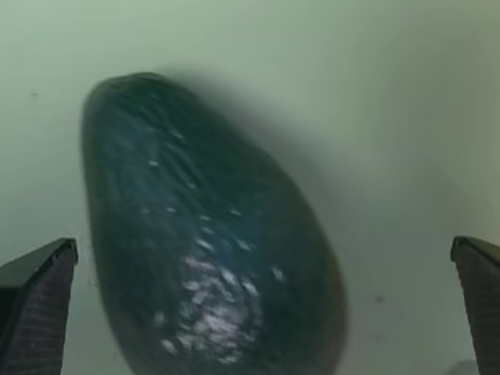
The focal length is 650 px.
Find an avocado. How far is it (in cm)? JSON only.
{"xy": [212, 264], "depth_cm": 14.1}
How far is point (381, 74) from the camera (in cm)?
19.5
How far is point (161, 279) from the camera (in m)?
0.144
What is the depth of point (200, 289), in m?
0.141
